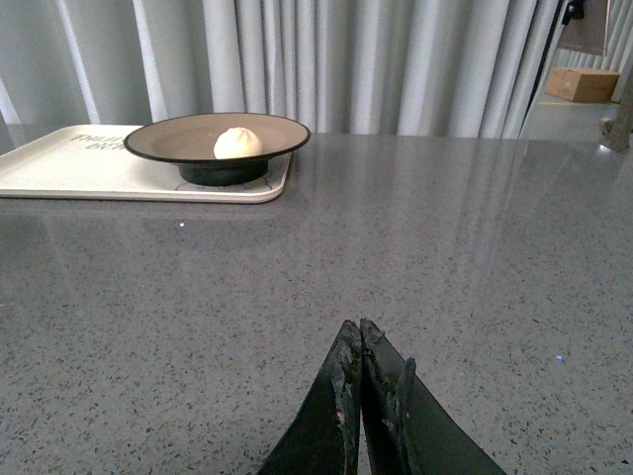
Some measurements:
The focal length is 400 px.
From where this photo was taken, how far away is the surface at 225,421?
Maybe 20.6 cm.
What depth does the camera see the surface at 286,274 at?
The depth is 32.3 cm.
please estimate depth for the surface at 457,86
Estimated at 69.8 cm.
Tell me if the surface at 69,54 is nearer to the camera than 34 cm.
no
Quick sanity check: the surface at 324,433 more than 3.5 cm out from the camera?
yes
